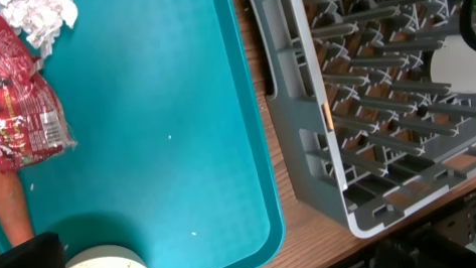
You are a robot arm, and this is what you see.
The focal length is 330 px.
How far is the carrot near <3, 186> from where the fingertips are, in inches? Answer in JSON.
=> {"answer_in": 11.3}
In this image, how far are the gripper's fingertips from the teal tray near <160, 188>, in inches? Answer in JSON.
=> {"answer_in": 11.4}
